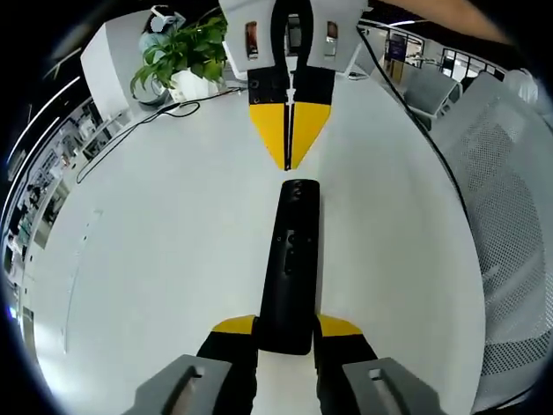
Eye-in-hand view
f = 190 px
As far as I can tell, the remote control at 291,266 is 12.8 centimetres from the camera.
The distance from the table at 155,262 to the remote control at 291,266 is 14.5 centimetres.
Between the table at 155,262 and the spot at 185,141, the one that lies farther from the camera is the spot at 185,141.
The spot at 346,327 has a depth from the camera of 7.5 centimetres.
Between the spot at 180,135 and the spot at 254,298, the more distant from the lens is the spot at 180,135.
The spot at 382,251 lies at roughly 14.1 centimetres from the camera.
